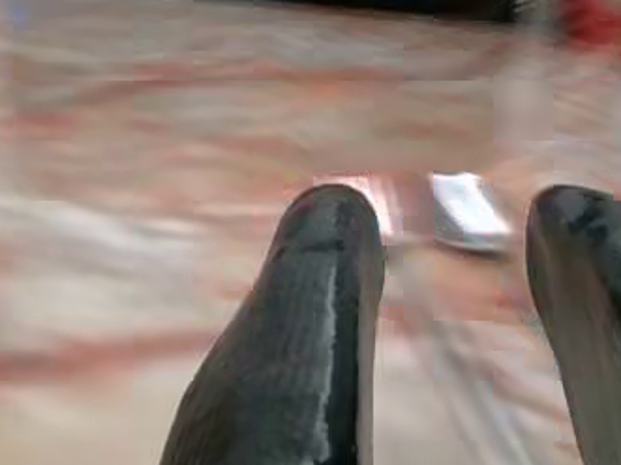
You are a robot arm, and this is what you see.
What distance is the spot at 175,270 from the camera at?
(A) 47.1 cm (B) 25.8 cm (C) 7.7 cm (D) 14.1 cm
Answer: B
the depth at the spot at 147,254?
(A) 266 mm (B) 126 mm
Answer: A
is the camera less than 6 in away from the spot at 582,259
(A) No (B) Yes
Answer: B
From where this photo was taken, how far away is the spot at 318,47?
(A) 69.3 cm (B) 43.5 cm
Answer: A
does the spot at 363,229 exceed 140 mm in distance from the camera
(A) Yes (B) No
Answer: B
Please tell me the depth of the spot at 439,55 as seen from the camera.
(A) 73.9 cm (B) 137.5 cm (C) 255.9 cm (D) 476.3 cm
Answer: A
